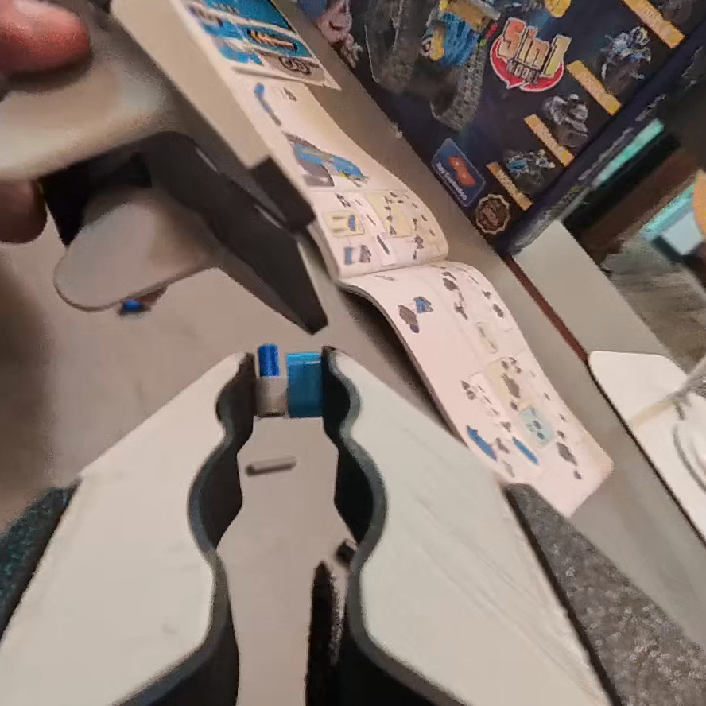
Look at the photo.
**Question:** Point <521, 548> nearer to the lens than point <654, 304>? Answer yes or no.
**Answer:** yes

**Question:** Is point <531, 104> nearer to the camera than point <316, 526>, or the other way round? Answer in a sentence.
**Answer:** Point <316, 526> is the nearer one.

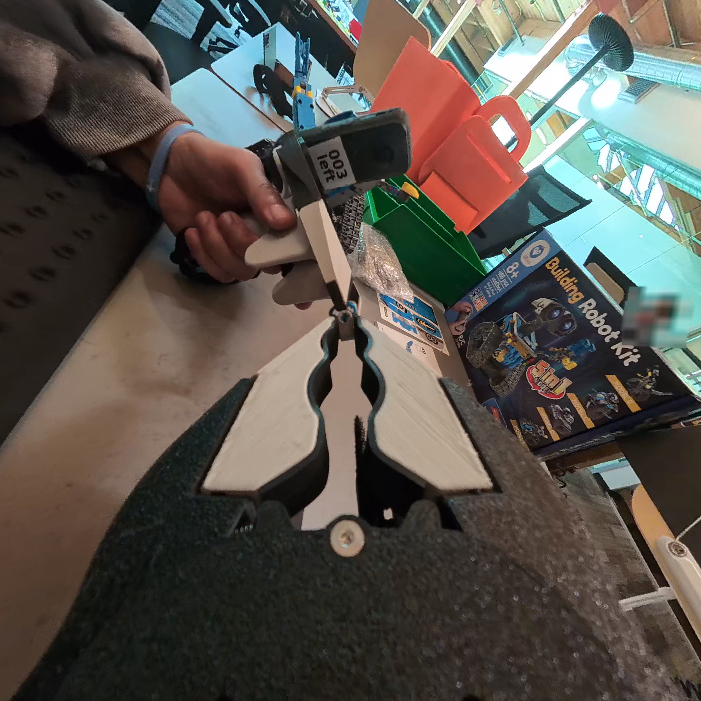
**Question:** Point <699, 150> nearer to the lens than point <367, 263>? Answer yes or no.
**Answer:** no

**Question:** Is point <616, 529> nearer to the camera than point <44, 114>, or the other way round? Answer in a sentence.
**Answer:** Point <44, 114> is the nearer one.

